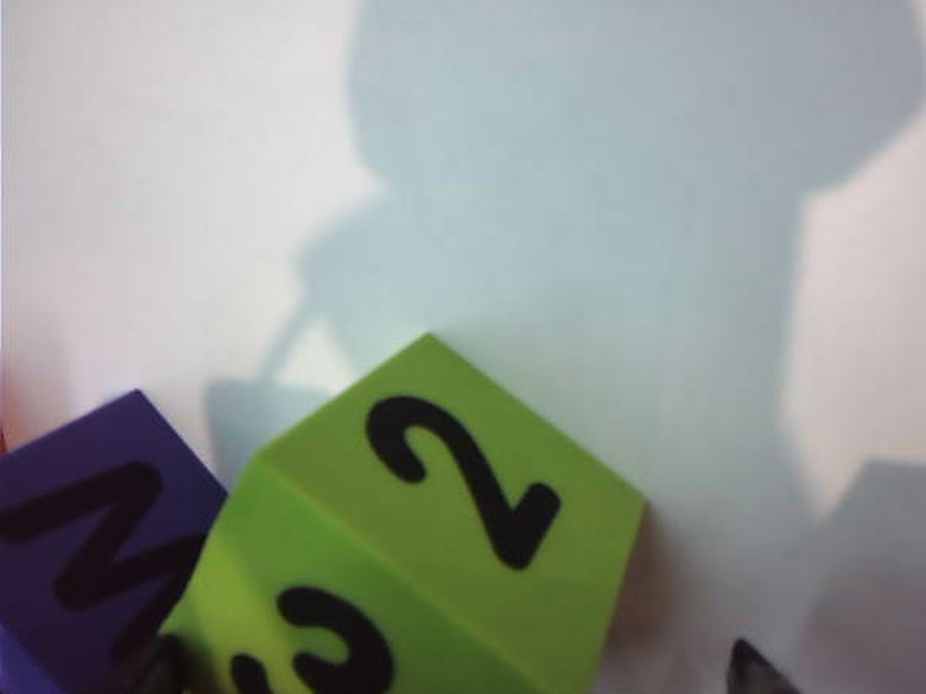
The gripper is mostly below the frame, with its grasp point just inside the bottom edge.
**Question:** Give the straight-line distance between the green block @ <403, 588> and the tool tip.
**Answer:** 0.8 in

